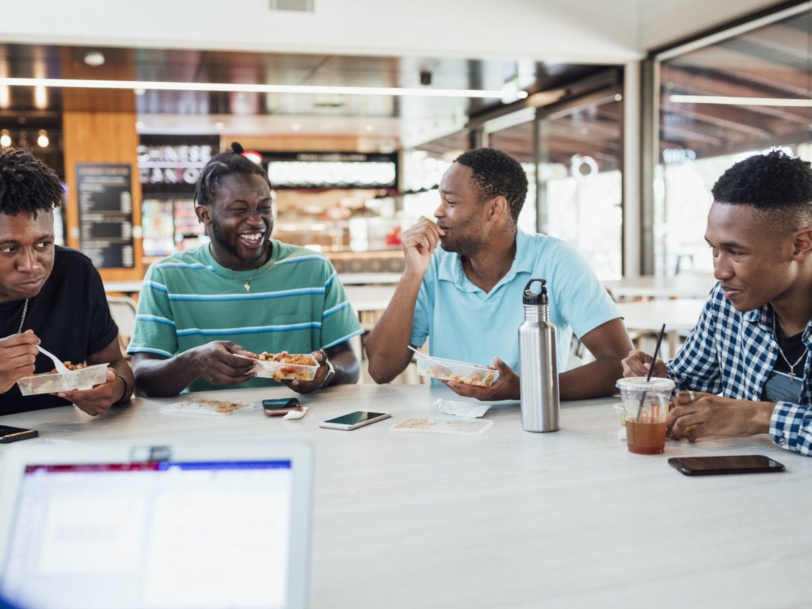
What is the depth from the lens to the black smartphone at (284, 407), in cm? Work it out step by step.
Opposite edges: (262, 408), (300, 405)
Physical size across the line of sight: about 8.9 cm
Size in pixels = sqrt((300 - 262)^2 + (408 - 405)^2) = 38 px
Focal length: about 740 px
Depth = focal length * physical size / size in pixels = 740 * 8.9 / 38 = 173.3 cm
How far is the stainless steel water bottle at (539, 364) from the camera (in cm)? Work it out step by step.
Opposite edges: (536, 278), (541, 432)
Physical size across the line of sight: about 31.0 cm
Size in pixels = sqrt((541 - 536)^2 + (432 - 278)^2) = 154 px
Depth = focal length * physical size / size in pixels = 740 * 31.0 / 154 = 149.0 cm
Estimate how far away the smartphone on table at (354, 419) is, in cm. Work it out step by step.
Opposite edges: (319, 425), (391, 415)
Physical size across the line of sight: about 15.6 cm
Size in pixels = sqrt((391 - 319)^2 + (425 - 415)^2) = 73 px
Depth = focal length * physical size / size in pixels = 740 * 15.6 / 73 = 158.1 cm
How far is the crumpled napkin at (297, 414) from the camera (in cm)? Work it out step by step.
Opposite edges: (282, 417), (307, 412)
Physical size across the line of sight: about 5.6 cm
Size in pixels = sqrt((307 - 282)^2 + (417 - 412)^2) = 25 px
Depth = focal length * physical size / size in pixels = 740 * 5.6 / 25 = 165.8 cm
